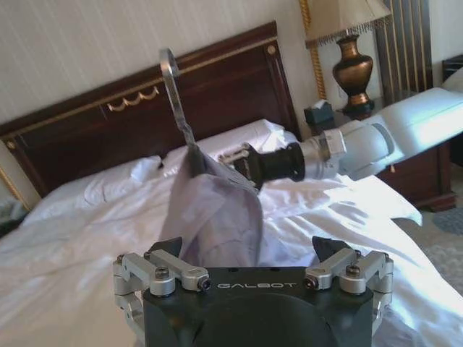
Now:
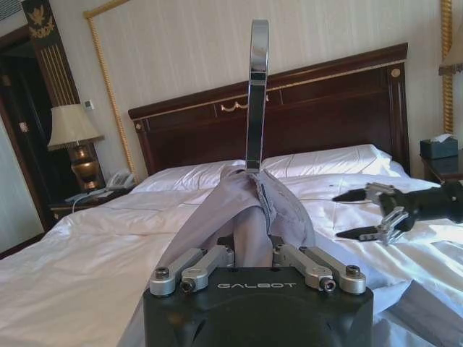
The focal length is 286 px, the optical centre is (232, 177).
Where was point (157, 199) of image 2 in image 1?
[58, 225]
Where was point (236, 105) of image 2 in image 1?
[124, 102]
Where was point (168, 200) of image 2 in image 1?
[72, 224]
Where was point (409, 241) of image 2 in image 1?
[311, 209]
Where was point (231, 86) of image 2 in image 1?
[115, 82]
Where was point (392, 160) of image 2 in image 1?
[285, 131]
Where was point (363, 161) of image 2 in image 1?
[261, 137]
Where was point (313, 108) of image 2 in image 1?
[205, 94]
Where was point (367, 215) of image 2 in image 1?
[273, 194]
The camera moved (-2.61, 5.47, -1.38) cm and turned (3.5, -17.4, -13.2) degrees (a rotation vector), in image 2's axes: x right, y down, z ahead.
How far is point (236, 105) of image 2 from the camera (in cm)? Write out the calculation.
In image 1: (124, 102)
Lens distortion: small
Without the rotation = (124, 102) rotated by (-3.5, 17.4, 13.2) degrees = (232, 112)
Parallax in y = 112 − 105 = 7 px, too small to triangulate
Depth ≈ 198.5 cm
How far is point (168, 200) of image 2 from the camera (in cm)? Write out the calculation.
In image 1: (72, 224)
Lens distortion: small
Without the rotation = (72, 224) rotated by (-3.5, 17.4, 13.2) degrees = (163, 211)
Parallax in y = 211 − 200 = 11 px
Pixels from centre = 211 − 177 = 34 px
Depth = (focal length × move down − pixels from centre × move ahead) / parallax = (286 × 5.47 − 34 × (-1.38)) / 11 = (1564.42 − (-46.92)) / 11 = 1611.34 / 11 = 146.5 cm
